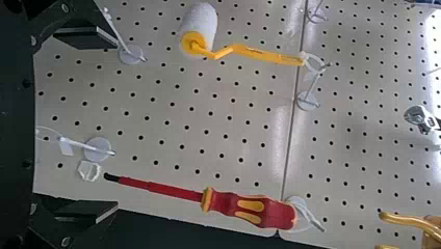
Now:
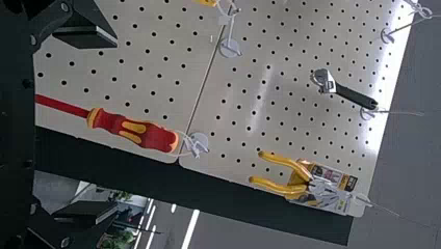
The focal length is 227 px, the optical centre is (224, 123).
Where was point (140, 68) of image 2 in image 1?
[226, 137]
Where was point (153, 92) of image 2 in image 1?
[241, 159]
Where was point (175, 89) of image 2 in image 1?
[262, 152]
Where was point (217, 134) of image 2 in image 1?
[314, 195]
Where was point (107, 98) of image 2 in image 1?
[197, 172]
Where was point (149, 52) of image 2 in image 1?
[231, 119]
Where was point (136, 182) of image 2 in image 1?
out of view
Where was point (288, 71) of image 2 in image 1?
[371, 114]
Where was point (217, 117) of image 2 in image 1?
[310, 176]
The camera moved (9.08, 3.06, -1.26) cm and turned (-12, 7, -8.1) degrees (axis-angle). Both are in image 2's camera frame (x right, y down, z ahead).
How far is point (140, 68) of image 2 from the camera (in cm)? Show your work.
Match in image 1: (226, 137)
Lens distortion: small
Corrected for the turn = (226, 137) rotated by (12, -7, 8.1) degrees = (199, 87)
Disparity in x = 199 - 140 = 59 px
Pixels from centre = 199 - 224 = -25 px
Depth = (focal length · move right - pixels from centre · move ahead) / disparity = (227 · 9.08 - (-25) · (-1.26)) / 59 = (2061.16 - 31.5) / 59 = 2029.66 / 59 = 34.4 cm
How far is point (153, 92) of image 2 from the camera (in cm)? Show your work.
Match in image 1: (241, 159)
Lens distortion: small
Corrected for the turn = (241, 159) rotated by (12, -7, 8.1) degrees = (211, 111)
Disparity in x = 211 - 153 = 58 px
Pixels from centre = 211 - 224 = -13 px
Depth = (focal length · move right - pixels from centre · move ahead) / disparity = (227 · 9.08 - (-13) · (-1.26)) / 58 = (2061.16 - 16.38) / 58 = 2044.78 / 58 = 35.3 cm
